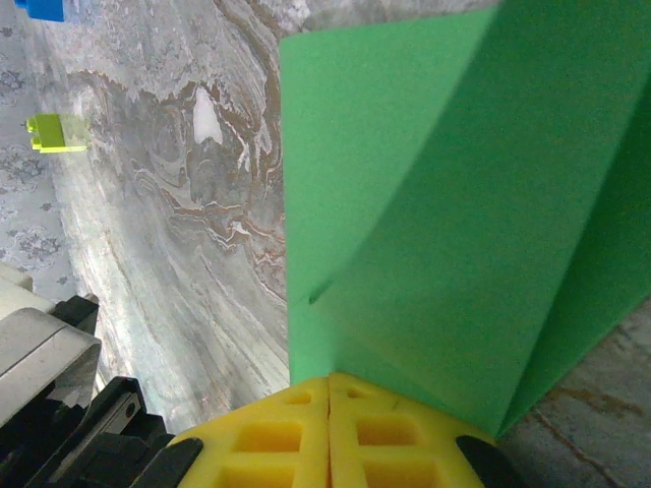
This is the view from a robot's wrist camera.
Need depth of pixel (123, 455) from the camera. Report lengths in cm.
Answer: 13.9 cm
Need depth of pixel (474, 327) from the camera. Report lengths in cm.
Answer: 6.3 cm
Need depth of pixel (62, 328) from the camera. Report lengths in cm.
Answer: 10.7 cm
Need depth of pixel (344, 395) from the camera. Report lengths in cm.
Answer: 7.9 cm
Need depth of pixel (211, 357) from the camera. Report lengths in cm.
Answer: 17.1 cm
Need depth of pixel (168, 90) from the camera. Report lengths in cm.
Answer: 14.7 cm
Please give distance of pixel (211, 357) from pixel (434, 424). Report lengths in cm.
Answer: 12.5 cm
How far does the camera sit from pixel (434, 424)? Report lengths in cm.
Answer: 6.8 cm
